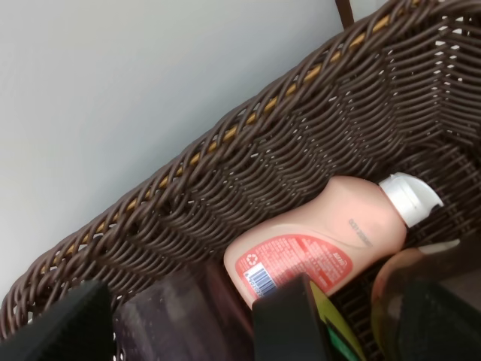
The estimated depth of the dark brown basket at (383, 101) from the camera is 9 inches.
